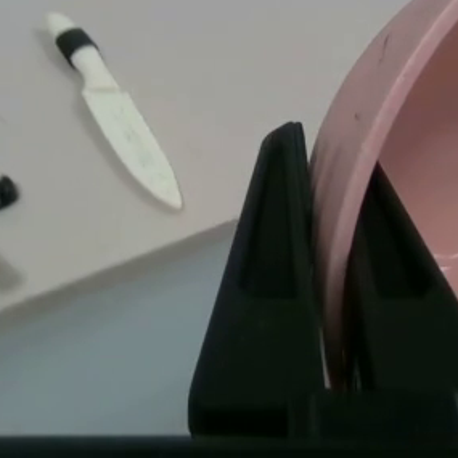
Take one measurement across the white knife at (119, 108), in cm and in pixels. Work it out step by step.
Actual span: about 2.8 cm
Edges: (97, 121), (133, 100)
Span in the image = sqrt((133 - 97)^2 + (121 - 100)^2) = 42 px
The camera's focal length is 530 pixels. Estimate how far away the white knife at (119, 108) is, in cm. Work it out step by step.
Depth = focal length * actual span / span in the image = 530 * 2.8 / 42 = 35.3 cm
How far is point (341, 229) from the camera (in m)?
0.08
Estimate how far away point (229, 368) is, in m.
0.07
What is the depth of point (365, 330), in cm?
7.4
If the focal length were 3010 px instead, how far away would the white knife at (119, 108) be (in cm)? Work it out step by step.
Depth = focal length * actual span / span in the image = 3010 * 2.8 / 42 = 200.7 cm
